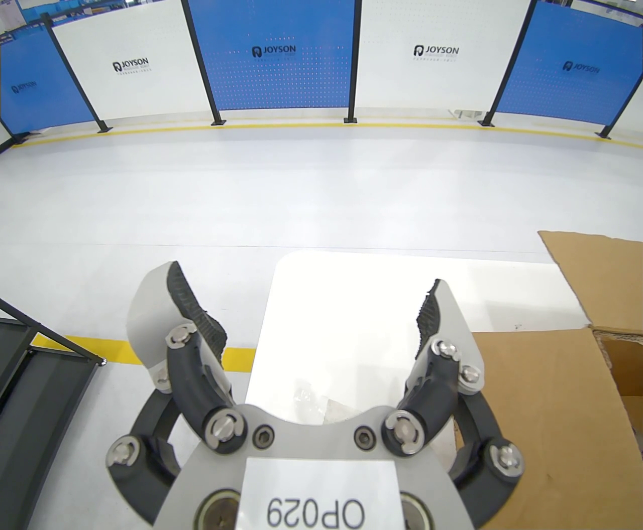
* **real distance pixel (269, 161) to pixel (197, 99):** 4.1 feet
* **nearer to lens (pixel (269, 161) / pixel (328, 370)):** pixel (328, 370)
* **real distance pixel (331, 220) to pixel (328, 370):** 4.2 feet
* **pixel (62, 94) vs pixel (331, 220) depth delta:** 2.6 feet
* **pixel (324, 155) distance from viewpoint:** 6.7 feet
